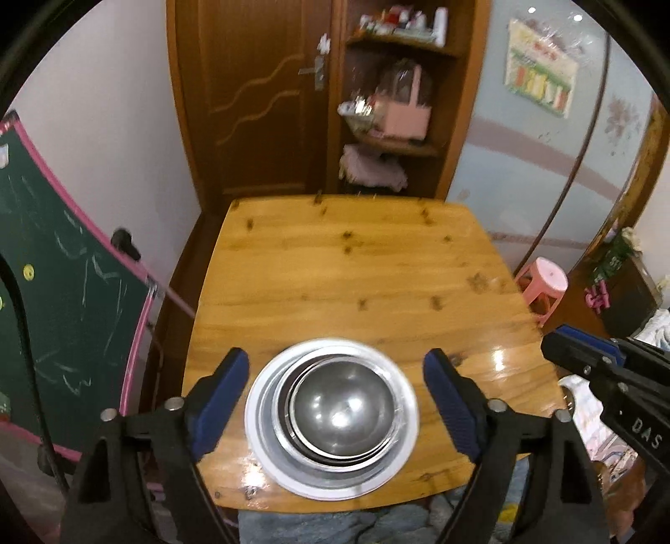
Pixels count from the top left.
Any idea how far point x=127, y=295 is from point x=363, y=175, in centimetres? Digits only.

103.7

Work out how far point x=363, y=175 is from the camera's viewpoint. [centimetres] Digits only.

110.7

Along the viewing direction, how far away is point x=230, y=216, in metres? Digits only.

0.583

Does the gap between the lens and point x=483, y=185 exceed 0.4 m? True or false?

True.

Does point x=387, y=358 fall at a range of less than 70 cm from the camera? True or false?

True.

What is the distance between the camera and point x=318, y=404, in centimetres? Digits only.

25.6

